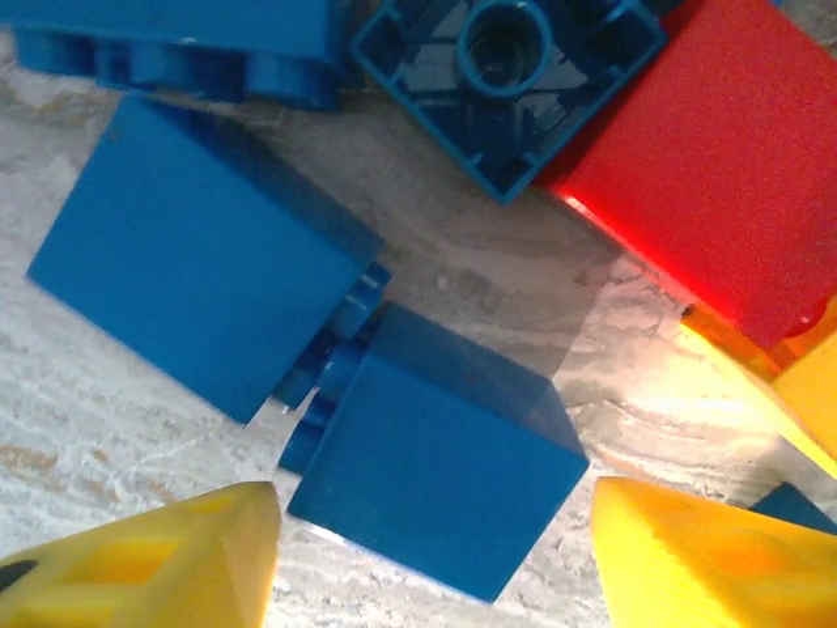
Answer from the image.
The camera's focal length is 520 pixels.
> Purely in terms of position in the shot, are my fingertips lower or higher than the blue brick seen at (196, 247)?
Lower
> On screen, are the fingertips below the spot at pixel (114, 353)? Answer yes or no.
Yes
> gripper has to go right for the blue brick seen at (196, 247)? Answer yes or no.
No
